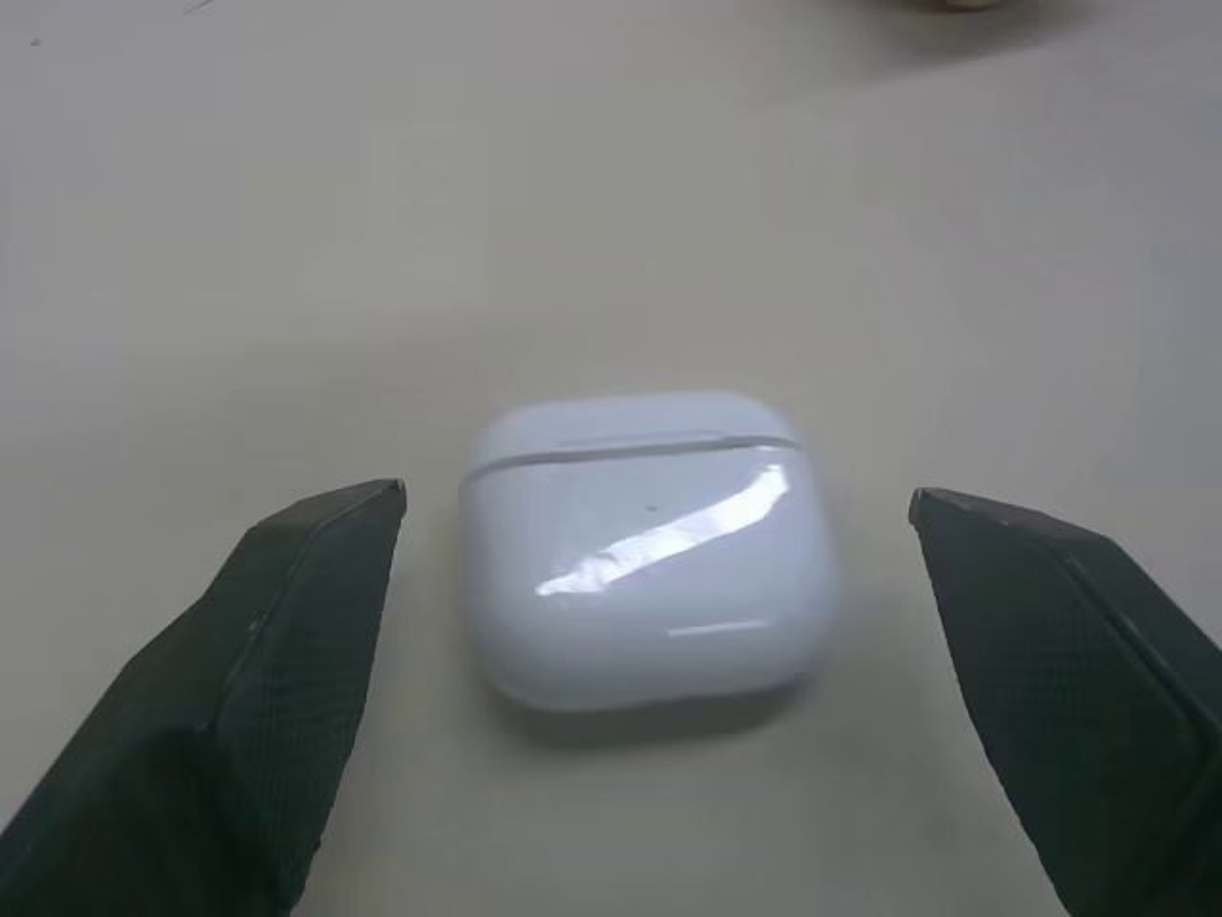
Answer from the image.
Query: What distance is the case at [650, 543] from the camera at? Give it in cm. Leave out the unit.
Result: 9.0
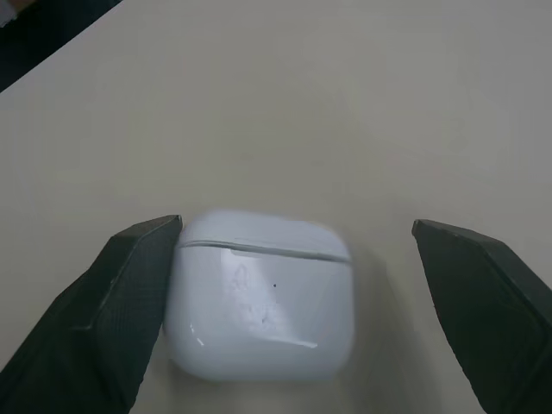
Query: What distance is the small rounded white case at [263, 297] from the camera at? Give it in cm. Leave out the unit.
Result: 7.9
